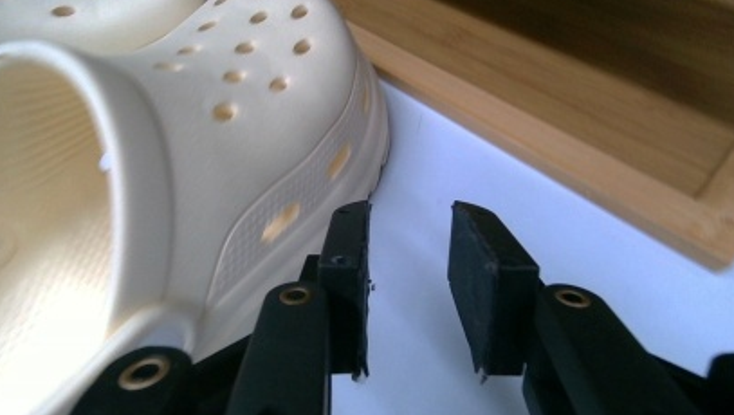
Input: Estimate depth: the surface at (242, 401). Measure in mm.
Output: around 49 mm
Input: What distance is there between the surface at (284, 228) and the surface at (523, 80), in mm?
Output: around 157 mm
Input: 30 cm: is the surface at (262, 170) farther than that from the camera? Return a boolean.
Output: false
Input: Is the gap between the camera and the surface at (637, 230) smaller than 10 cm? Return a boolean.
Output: false
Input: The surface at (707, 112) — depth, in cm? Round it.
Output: around 19 cm
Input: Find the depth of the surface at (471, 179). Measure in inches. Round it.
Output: around 7 in
